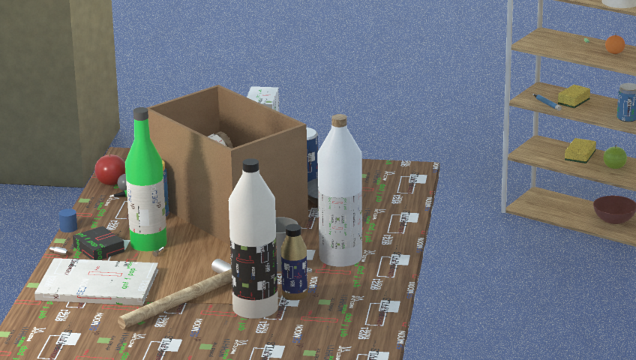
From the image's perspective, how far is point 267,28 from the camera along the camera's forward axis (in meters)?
7.382

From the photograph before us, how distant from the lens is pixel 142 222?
3.666 m

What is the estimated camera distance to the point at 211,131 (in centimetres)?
395.5

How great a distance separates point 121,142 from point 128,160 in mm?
2730

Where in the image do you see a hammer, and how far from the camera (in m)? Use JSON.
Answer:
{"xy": [180, 295], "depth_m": 3.473}

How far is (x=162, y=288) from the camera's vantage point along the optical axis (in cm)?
354.9

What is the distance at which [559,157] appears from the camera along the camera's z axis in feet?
18.699

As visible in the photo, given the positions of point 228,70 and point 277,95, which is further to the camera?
point 228,70

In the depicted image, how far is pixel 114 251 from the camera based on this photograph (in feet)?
12.072

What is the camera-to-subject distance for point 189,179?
3.763 meters

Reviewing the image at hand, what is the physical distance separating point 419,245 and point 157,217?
1.789 ft

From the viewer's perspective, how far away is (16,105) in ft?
19.373

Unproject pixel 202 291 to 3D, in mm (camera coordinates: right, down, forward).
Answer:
(-227, 219, 3505)

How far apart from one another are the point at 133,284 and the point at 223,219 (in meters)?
0.274

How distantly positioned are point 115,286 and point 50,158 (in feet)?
8.235

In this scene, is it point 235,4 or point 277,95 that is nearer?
point 277,95

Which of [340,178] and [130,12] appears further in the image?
[130,12]

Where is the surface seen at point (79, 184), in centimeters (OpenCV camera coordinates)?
(-80.2, 1.4, 599.6)
